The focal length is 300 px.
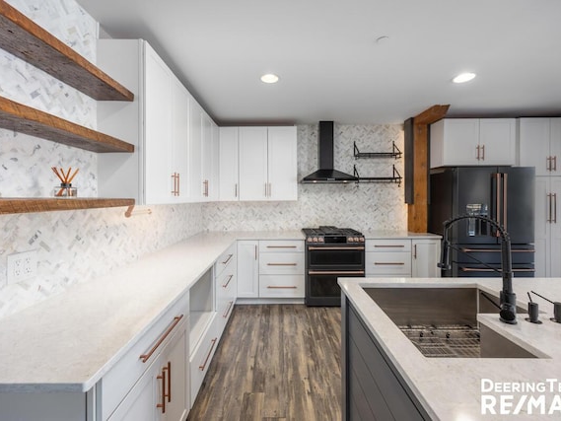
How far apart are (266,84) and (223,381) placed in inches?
98.1

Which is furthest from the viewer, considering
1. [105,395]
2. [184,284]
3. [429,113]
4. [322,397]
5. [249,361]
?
[429,113]

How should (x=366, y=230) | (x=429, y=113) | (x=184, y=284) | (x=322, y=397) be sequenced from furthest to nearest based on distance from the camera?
(x=366, y=230)
(x=429, y=113)
(x=322, y=397)
(x=184, y=284)

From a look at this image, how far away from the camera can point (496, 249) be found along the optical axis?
11.1ft

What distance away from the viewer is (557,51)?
2193 millimetres

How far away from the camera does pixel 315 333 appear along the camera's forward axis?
296 centimetres

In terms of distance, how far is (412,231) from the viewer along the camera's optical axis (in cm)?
402

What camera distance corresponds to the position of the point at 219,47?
2065mm

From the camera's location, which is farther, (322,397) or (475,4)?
(322,397)

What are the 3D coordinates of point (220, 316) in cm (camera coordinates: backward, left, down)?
(-260, 53, 93)

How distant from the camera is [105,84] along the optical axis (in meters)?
1.45

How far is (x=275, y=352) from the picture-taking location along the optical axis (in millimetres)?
2605

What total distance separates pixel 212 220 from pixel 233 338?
6.19 feet

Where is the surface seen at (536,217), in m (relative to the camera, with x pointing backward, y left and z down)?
(-3.63, -3.11, 0.08)

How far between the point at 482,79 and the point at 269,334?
3069 mm

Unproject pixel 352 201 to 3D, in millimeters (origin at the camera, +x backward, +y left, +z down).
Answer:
(-4247, -1025, -125)

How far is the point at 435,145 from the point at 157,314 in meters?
3.79

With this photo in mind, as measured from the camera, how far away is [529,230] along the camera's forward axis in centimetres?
340

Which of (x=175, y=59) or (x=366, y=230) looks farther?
(x=366, y=230)

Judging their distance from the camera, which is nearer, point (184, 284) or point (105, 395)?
point (105, 395)

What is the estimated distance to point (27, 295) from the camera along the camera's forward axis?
4.16 feet

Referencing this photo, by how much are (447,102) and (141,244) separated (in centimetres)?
339

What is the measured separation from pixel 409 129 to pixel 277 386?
11.1ft
